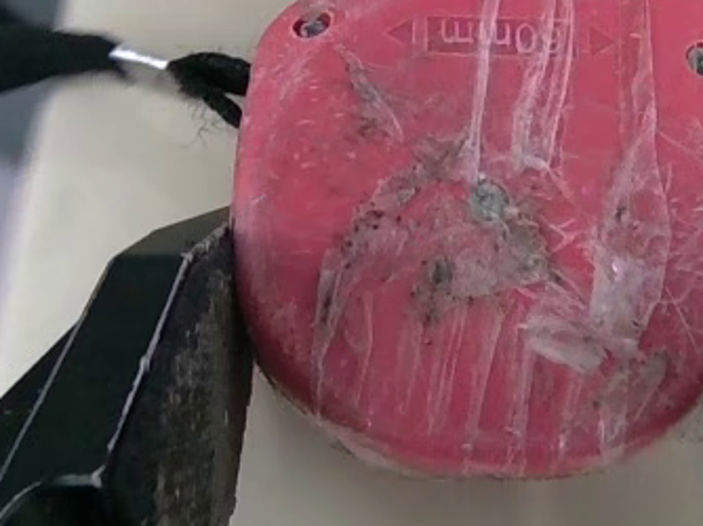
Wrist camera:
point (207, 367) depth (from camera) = 7.9 centimeters
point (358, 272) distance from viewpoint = 8.8 centimeters
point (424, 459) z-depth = 8.5 centimeters
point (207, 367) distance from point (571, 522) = 4.1 centimeters
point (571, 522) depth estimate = 8.7 centimeters
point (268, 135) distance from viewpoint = 9.1 centimeters
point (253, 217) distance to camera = 8.9 centimeters
